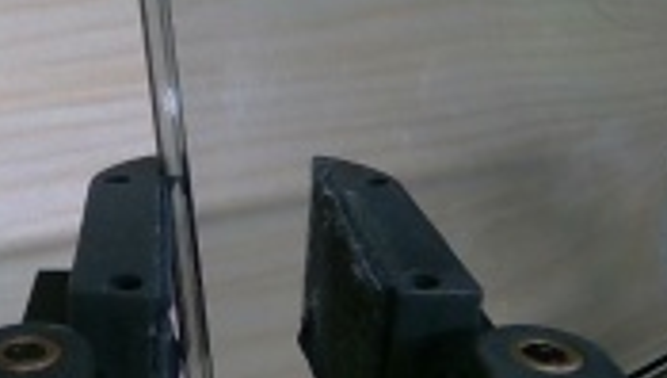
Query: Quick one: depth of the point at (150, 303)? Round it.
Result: About 8 cm
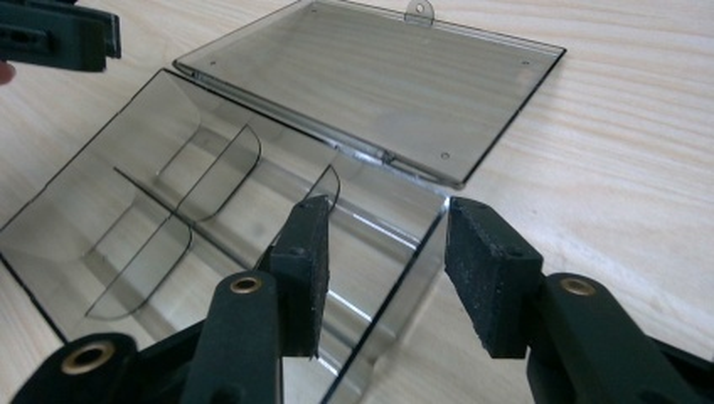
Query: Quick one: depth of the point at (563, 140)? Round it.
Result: About 17 cm
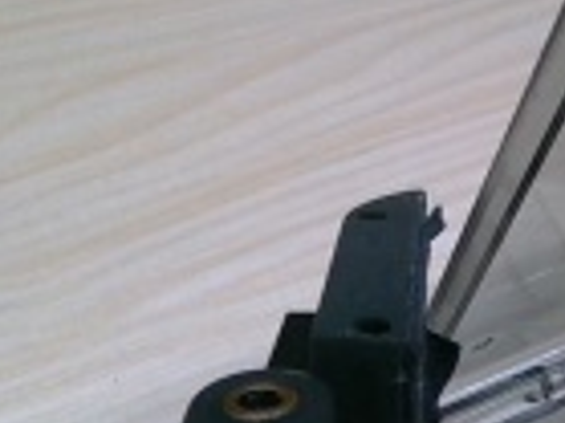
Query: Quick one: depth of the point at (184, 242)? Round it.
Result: About 23 cm
